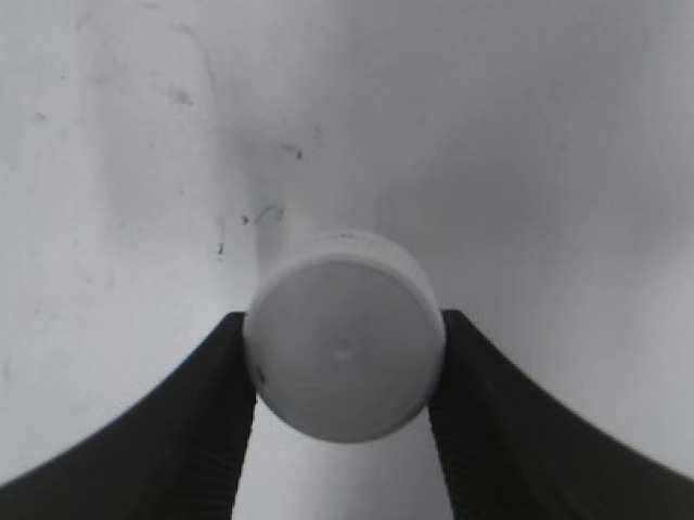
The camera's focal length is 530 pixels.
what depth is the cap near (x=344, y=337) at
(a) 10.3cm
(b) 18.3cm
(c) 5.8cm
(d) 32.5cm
(a)
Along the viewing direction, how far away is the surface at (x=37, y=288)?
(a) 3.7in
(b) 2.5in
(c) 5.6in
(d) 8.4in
(c)
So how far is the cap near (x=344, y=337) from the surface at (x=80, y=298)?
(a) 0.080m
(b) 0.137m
(a)
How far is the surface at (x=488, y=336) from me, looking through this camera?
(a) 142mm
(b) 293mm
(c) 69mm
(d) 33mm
(a)
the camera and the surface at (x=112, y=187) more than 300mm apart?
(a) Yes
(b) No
(b)
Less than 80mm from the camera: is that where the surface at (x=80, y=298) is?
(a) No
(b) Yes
(a)
